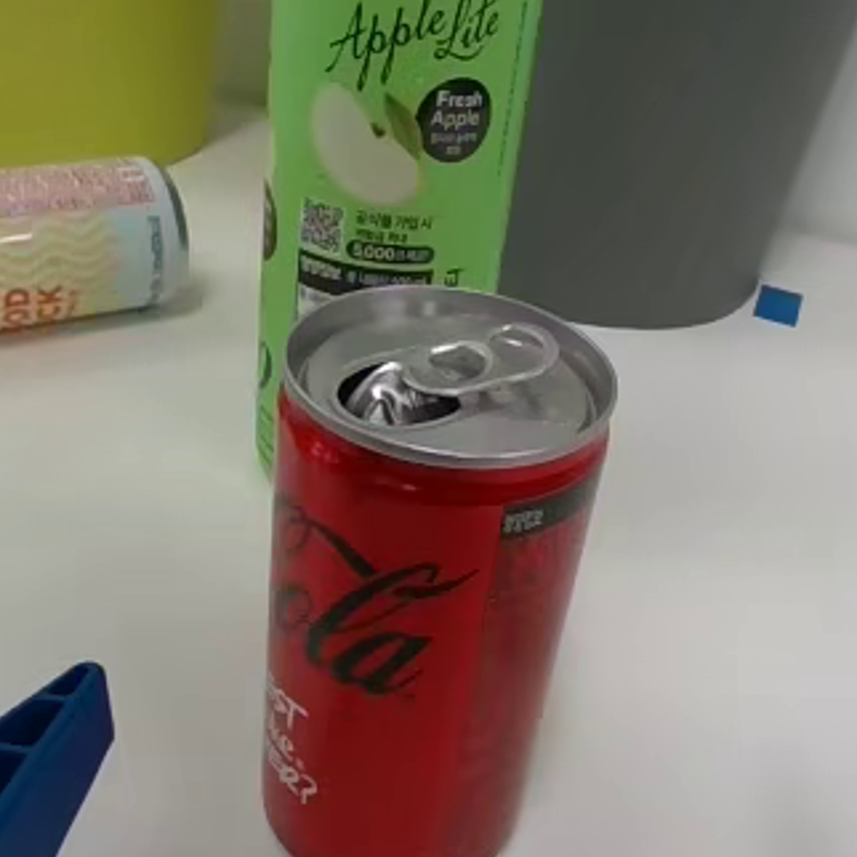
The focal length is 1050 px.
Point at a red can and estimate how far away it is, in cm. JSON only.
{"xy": [432, 499], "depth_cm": 14.4}
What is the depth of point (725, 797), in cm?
22.8
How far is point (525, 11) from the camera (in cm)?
23.5
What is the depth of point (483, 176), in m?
0.248
